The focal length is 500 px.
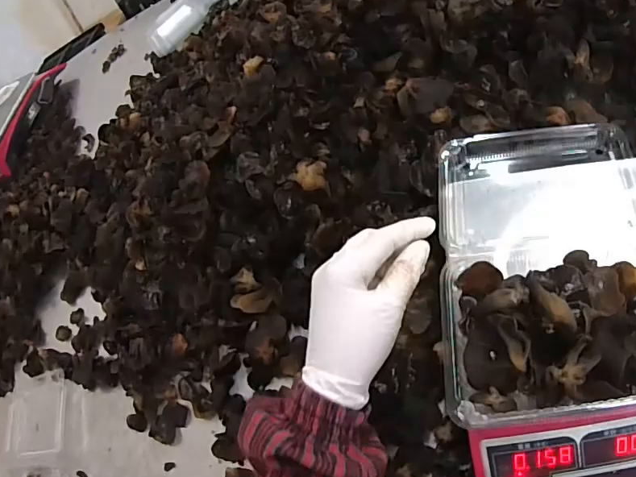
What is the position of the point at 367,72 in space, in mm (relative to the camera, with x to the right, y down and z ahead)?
(49, -195, 565)

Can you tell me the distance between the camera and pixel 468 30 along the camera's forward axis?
1.639ft

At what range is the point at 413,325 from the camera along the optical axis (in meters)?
0.475

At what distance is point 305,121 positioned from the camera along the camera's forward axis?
61.3cm

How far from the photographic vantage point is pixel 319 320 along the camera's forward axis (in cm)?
32.5

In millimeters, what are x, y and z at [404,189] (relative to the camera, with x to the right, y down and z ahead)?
(92, -53, 527)

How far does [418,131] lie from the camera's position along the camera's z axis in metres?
0.526

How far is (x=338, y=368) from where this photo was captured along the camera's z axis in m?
0.303

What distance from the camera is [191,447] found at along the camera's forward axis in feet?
1.809

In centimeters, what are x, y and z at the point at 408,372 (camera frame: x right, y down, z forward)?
(8.4, 12.9, 45.8)

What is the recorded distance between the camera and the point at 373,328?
0.306 m

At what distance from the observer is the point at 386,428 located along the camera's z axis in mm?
448
